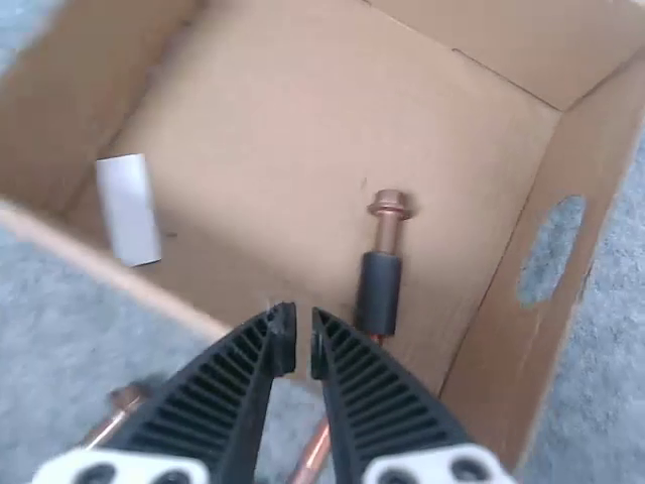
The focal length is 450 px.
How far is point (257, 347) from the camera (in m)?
0.114
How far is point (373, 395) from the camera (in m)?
0.095
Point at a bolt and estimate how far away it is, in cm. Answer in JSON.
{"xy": [390, 206], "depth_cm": 20.6}
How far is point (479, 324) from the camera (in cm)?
20.5
